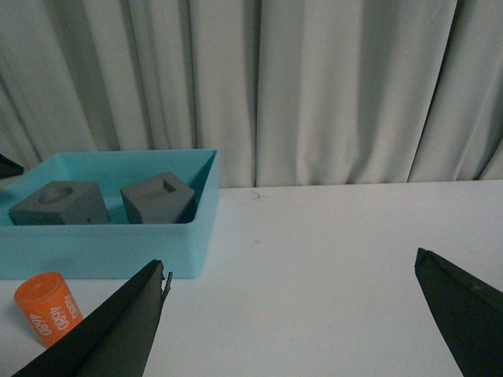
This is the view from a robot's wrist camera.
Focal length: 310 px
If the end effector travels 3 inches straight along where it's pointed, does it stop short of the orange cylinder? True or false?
True
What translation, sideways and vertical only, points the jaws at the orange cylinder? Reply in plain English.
Aligning the claw with the orange cylinder in the gripper's own frame takes 8.9 inches left and 7.5 inches down.
